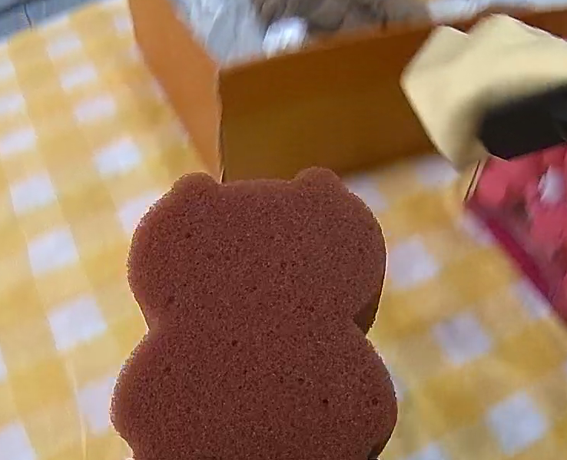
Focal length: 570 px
Give the pixel coordinates of a brown bear-shaped sponge.

[256, 362]

Are the camera and pixel [74, 67] separated by more than 18 centimetres?

yes

